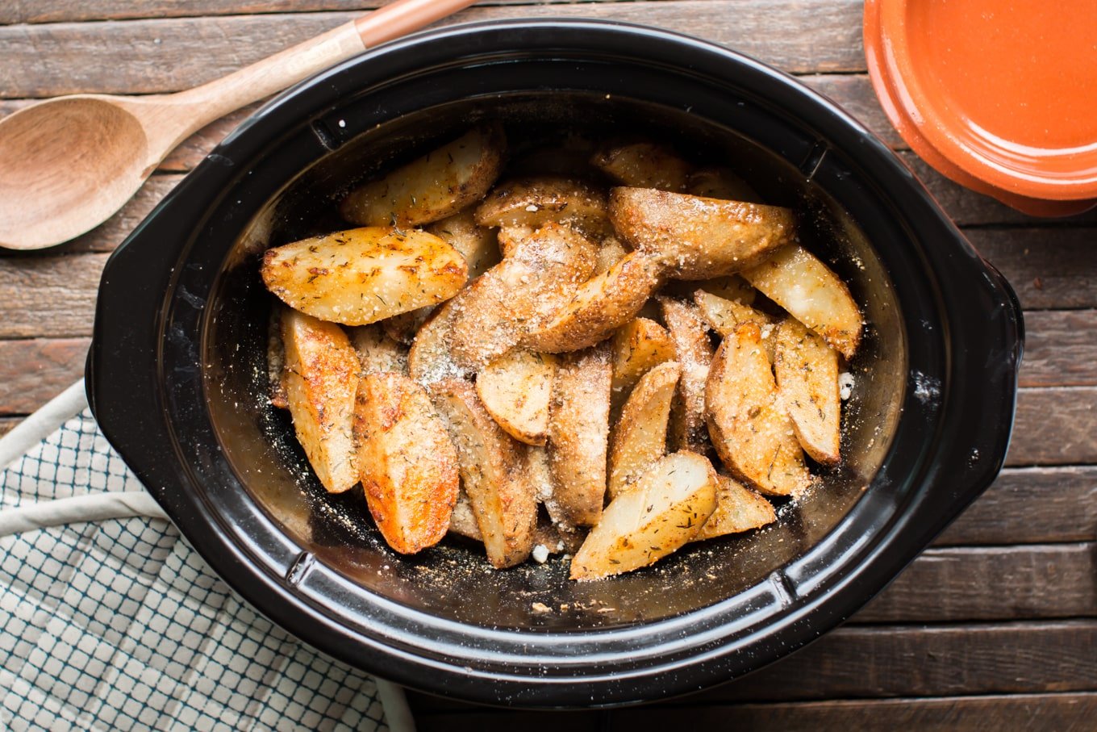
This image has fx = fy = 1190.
### How much is the width of the browned potato wedge at (364, 274)? Answer in centimetres. Leave out the unit.
3.7

### how long is the browned potato wedge at (364, 274) actually, not in the image
Answer in centimetres. Leave out the unit.
7.9

